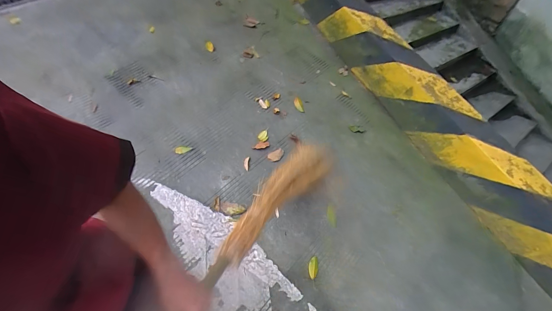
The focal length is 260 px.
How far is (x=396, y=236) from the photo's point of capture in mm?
1442

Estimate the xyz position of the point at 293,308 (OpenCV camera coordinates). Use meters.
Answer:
(0.078, 0.681, 1.146)

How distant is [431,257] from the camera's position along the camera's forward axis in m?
1.410

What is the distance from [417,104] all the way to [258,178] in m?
1.189

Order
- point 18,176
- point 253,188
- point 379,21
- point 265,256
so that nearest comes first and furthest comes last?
point 18,176 → point 265,256 → point 253,188 → point 379,21

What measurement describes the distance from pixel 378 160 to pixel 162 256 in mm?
1456

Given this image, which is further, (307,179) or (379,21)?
(379,21)

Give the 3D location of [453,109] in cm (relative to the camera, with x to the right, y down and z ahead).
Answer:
(110.2, -28.4, 159.2)

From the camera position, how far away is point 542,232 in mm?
1348

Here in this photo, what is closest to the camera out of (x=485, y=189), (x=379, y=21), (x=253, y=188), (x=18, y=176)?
(x=18, y=176)

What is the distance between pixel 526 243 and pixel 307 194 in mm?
1253

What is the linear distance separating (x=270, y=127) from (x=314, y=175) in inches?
15.17

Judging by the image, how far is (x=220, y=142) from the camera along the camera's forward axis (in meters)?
1.447

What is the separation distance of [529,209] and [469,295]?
1.849 ft

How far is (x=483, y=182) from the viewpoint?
1.505 m

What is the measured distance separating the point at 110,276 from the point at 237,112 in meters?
1.155

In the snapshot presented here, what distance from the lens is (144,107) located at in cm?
144.9

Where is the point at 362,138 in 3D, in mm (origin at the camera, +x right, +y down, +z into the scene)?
(564, -112, 1680)

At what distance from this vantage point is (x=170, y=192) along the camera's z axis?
126.3 centimetres

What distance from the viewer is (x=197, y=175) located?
4.338 feet

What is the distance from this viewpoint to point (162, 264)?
473 millimetres

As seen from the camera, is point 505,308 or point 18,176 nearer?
point 18,176

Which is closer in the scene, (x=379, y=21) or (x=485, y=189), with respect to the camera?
(x=485, y=189)
